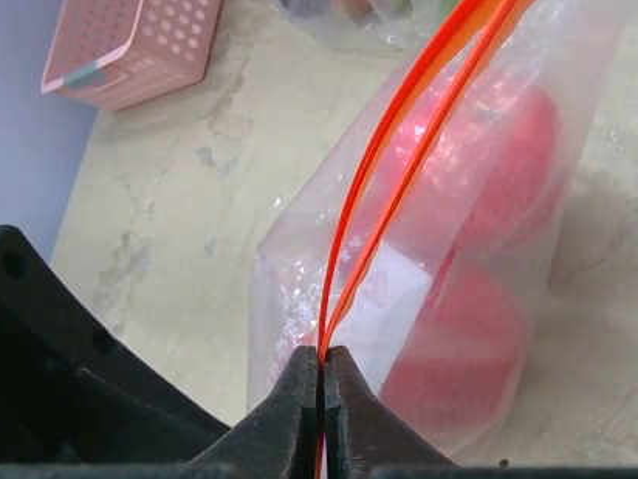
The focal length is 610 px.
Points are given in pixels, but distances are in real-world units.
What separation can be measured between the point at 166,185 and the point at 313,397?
52.9 cm

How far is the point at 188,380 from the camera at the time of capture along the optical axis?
0.492m

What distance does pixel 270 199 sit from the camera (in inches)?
19.04

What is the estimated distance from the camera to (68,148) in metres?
0.798

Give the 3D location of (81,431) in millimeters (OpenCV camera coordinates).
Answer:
(-70, 56, 175)

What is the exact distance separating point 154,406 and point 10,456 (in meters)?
0.043

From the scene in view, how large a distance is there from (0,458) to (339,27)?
373 millimetres

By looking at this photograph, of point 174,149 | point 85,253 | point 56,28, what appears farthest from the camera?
point 56,28

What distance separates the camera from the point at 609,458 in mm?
258

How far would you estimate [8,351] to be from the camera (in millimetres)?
162

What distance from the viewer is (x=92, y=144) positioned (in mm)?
768

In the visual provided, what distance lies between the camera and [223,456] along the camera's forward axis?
80 mm

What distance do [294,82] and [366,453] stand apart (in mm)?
453

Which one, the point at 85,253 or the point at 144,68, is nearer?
the point at 144,68

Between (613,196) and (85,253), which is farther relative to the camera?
(85,253)

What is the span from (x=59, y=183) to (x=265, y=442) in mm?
789

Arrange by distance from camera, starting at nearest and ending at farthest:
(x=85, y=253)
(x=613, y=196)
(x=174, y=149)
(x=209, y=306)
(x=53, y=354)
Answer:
(x=53, y=354)
(x=613, y=196)
(x=209, y=306)
(x=174, y=149)
(x=85, y=253)

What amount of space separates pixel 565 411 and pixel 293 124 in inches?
12.01

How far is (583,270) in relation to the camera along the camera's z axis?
293 mm

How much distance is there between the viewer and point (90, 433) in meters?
0.174

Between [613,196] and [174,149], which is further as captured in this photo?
[174,149]

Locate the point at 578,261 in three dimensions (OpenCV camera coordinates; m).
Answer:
(0.127, 0.011, 0.295)

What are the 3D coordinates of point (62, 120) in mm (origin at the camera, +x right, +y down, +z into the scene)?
(-327, -151, 790)
